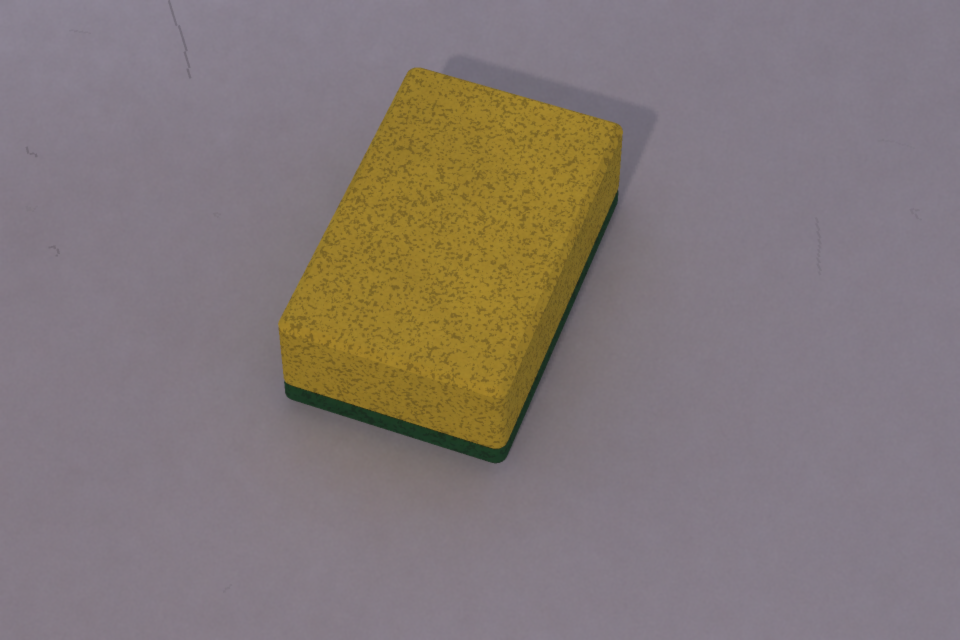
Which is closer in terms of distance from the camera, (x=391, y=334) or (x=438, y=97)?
(x=391, y=334)

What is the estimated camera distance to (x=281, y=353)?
0.67 metres

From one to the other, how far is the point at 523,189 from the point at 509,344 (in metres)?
0.05

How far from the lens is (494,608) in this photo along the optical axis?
0.65 meters

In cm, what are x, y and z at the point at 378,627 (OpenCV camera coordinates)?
(-2.5, 7.7, 64.9)

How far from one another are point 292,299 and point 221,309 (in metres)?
0.04

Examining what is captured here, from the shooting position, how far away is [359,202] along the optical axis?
27.01 inches

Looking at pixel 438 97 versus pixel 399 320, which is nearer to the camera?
pixel 399 320

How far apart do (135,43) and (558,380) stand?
17.1cm

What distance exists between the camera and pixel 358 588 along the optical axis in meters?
0.66

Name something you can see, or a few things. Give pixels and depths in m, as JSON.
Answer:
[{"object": "sponge", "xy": [452, 264], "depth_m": 0.674}]

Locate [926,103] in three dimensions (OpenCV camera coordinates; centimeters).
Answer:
(12.9, -6.3, 75.1)

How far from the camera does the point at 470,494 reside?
672 millimetres

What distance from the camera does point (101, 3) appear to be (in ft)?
2.54

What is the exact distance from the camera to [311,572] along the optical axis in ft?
2.16

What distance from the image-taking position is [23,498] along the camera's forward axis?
67.1 cm

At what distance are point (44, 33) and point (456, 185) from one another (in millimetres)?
152

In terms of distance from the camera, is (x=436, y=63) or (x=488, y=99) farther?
(x=436, y=63)
